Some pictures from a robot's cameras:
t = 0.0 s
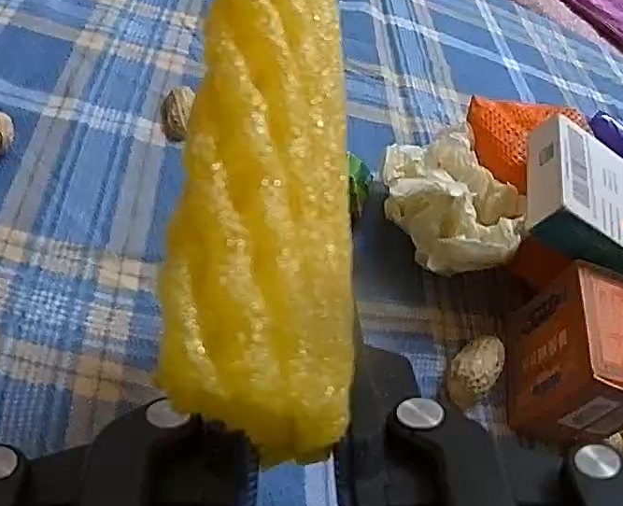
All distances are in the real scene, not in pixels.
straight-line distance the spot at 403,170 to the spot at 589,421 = 0.116 m
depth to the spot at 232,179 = 0.092 m
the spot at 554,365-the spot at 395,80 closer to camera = the spot at 554,365
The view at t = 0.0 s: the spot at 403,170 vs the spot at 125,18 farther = the spot at 125,18
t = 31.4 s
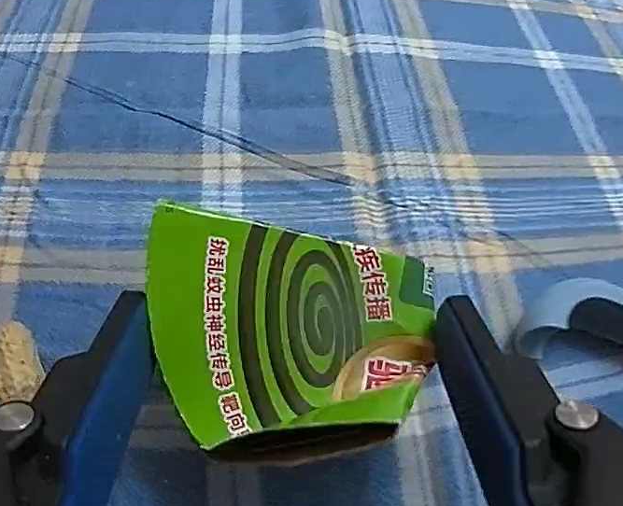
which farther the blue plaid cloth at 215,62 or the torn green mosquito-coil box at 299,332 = the blue plaid cloth
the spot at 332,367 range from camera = 0.116 m
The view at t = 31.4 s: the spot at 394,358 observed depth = 0.119 m
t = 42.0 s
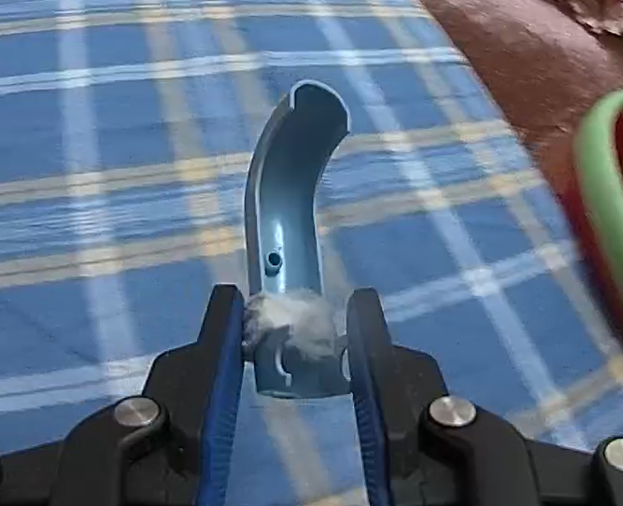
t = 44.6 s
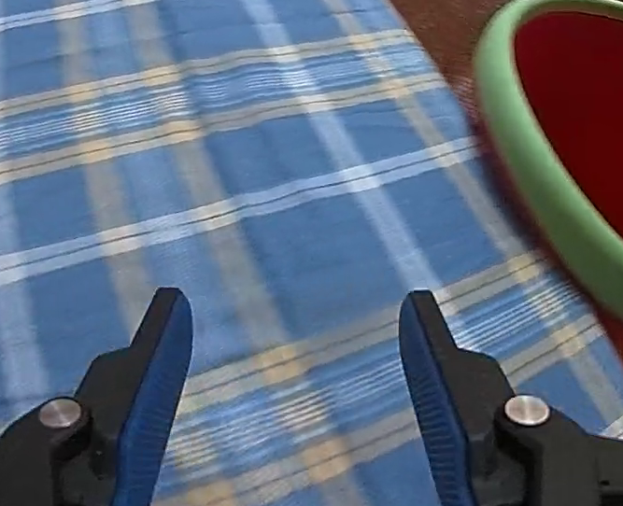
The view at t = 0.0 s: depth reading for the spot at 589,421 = 0.175 m
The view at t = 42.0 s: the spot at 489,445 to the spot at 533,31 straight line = 0.664 m
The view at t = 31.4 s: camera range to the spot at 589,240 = 0.191 m
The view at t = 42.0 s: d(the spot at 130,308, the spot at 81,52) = 0.147 m
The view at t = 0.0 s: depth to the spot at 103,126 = 0.207 m
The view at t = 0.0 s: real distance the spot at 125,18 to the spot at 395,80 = 0.146 m
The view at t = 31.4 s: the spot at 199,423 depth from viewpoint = 0.105 m
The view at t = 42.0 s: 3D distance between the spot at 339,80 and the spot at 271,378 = 0.218 m
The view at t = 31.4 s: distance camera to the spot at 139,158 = 0.183 m
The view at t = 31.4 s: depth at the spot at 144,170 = 0.181 m
